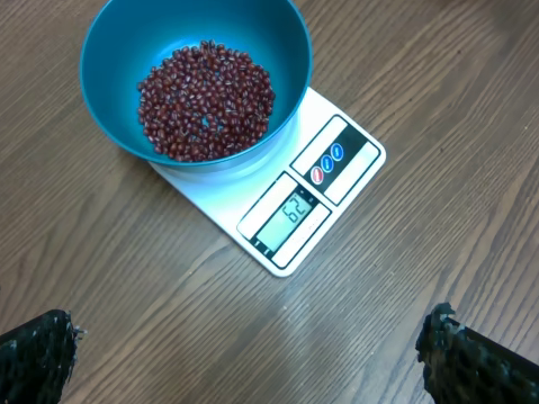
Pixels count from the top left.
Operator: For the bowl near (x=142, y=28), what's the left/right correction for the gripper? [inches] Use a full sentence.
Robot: Centering the tool tip on the bowl near (x=142, y=28) calls for a sideways translation of 4 inches left.
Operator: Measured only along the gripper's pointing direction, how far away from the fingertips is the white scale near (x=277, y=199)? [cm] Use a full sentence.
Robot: The remaining forward travel before the fingers are even with the white scale near (x=277, y=199) is 21 centimeters.
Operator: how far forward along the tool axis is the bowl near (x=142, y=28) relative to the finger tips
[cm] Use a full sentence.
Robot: Projected onto the approach axis, the distance from the fingertips to the bowl near (x=142, y=28) comes to 26 centimeters.
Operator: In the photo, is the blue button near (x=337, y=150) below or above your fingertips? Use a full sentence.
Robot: In the photo, the blue button near (x=337, y=150) is above the fingertips.
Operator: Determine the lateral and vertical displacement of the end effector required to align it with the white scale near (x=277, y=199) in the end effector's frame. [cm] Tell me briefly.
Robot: Move 2 centimeters right and 6 centimeters down.
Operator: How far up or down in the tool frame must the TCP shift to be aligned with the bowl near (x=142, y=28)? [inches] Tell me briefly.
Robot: Move 3 inches up.
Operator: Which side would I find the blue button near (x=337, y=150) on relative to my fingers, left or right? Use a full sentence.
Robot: The blue button near (x=337, y=150) is positioned to the gripper's right.
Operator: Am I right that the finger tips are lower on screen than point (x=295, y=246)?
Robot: Yes.
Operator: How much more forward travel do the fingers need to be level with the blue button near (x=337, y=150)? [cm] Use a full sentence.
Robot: Along where the gripper points, the separation between its tips and the blue button near (x=337, y=150) is 24 centimeters.
